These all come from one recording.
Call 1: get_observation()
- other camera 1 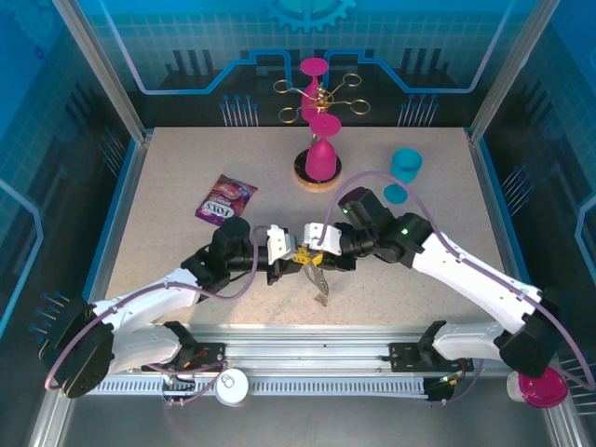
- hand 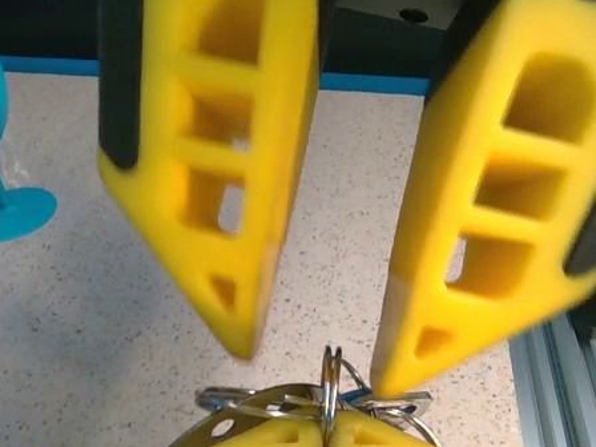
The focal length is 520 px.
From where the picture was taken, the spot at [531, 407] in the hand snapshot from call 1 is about 30.0 centimeters away.
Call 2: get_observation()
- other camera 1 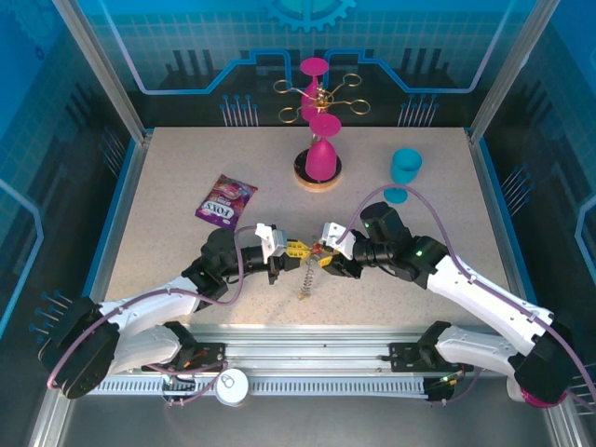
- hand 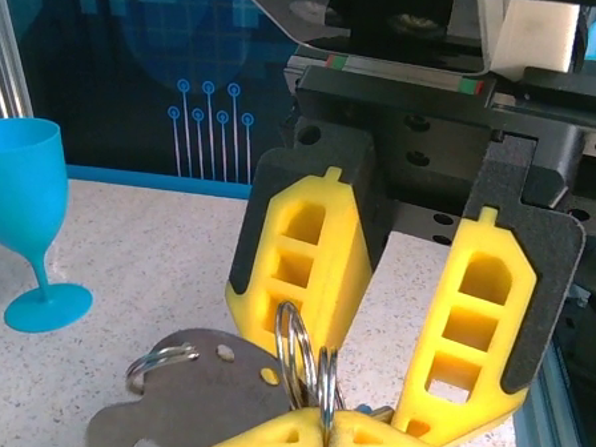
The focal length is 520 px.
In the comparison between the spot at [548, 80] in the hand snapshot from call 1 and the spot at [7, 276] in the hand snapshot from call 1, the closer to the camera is the spot at [548, 80] in the hand snapshot from call 1.
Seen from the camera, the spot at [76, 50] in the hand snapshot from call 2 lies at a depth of 74.8 centimeters.
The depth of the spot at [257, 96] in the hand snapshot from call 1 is 6.7 centimeters.
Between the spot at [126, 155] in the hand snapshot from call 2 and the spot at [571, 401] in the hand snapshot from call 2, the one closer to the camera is the spot at [571, 401] in the hand snapshot from call 2.
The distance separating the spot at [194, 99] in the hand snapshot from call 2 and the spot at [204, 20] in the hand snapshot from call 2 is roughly 10.5 centimeters.
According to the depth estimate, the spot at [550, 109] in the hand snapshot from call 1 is 7.1 centimeters from the camera.
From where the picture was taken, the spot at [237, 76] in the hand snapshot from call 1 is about 6.7 centimeters away.
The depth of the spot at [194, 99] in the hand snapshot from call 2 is 73.6 centimeters.
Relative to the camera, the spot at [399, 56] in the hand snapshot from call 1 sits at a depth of 65.7 centimeters.
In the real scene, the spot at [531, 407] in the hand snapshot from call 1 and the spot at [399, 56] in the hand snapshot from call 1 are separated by 48.0 centimeters, point to point.
